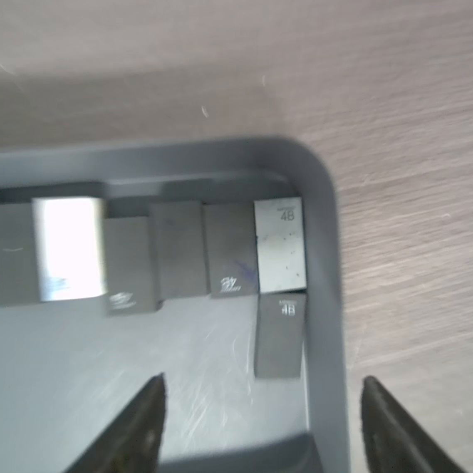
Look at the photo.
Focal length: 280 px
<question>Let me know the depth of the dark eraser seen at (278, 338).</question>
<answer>~155 millimetres.</answer>
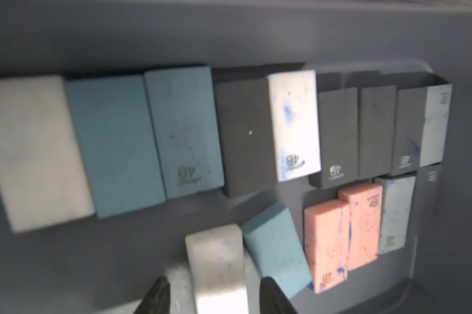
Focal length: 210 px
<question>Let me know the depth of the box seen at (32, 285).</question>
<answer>~84 millimetres.</answer>
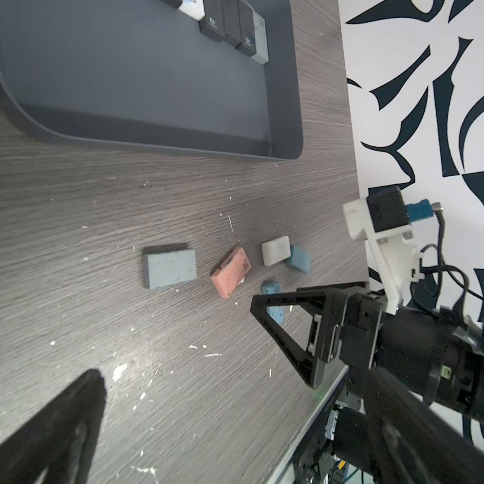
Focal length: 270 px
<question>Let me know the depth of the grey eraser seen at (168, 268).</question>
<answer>~215 millimetres.</answer>
